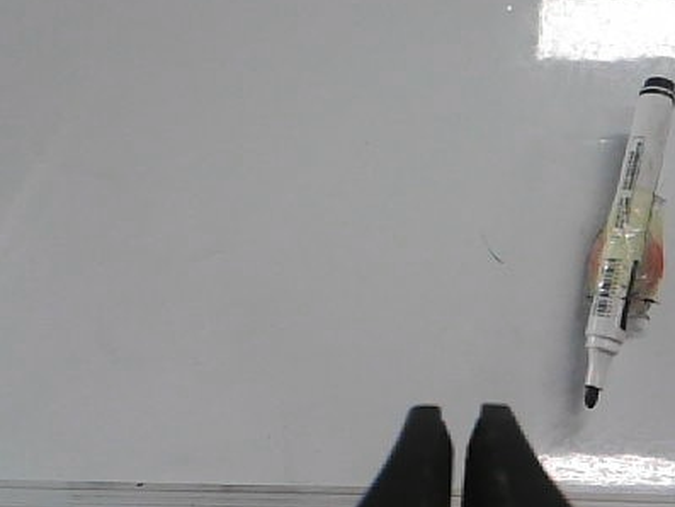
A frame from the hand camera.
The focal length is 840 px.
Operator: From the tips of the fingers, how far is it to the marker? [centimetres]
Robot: Around 23.2 cm to the marker.
